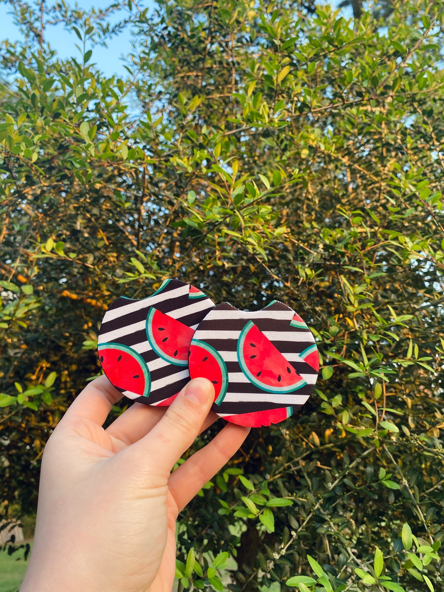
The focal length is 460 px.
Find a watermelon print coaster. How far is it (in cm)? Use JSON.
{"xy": [256, 362], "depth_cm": 23.5}
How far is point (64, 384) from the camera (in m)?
0.329
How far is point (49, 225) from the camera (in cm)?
33.0
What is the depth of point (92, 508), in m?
0.183
